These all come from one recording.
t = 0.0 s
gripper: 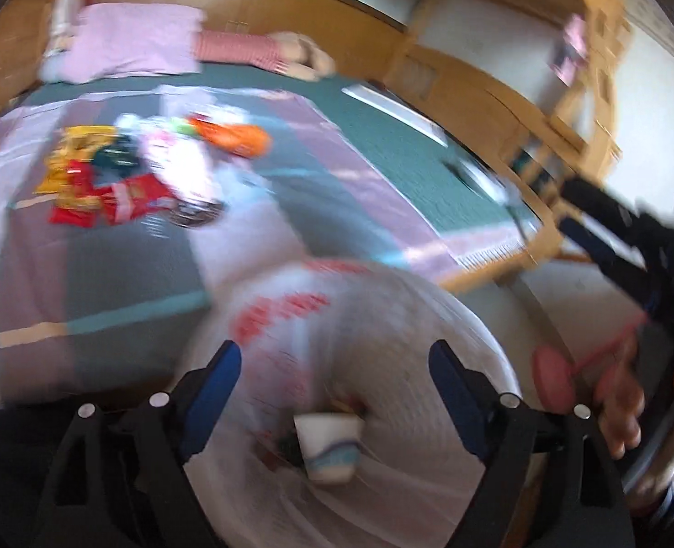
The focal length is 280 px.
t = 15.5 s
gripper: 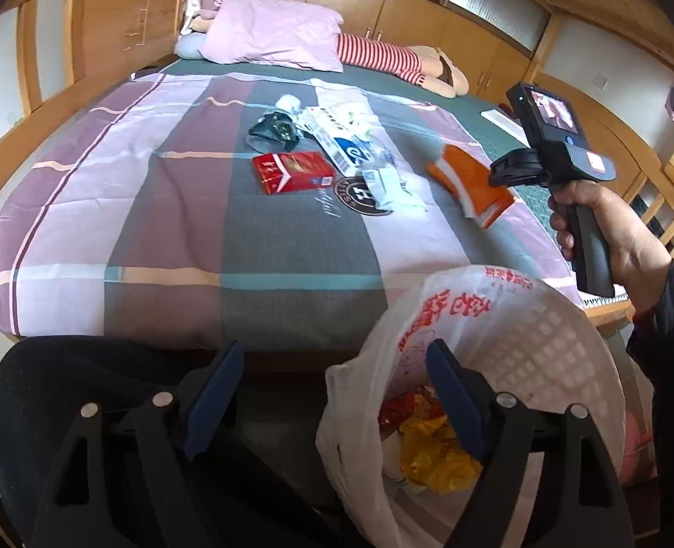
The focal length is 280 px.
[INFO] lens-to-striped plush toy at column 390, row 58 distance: 91.6 centimetres
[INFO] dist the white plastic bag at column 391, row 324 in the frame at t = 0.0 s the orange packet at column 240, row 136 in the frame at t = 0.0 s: 34.1 centimetres
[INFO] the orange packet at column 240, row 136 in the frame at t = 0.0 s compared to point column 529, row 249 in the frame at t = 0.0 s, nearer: the orange packet at column 240, row 136 in the frame at t = 0.0 s
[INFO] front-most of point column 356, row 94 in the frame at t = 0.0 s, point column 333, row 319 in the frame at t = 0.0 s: point column 333, row 319 in the frame at t = 0.0 s
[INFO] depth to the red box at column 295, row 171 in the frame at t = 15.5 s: 31.4 centimetres
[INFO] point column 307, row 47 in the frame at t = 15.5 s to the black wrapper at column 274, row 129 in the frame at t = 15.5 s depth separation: 37.7 centimetres
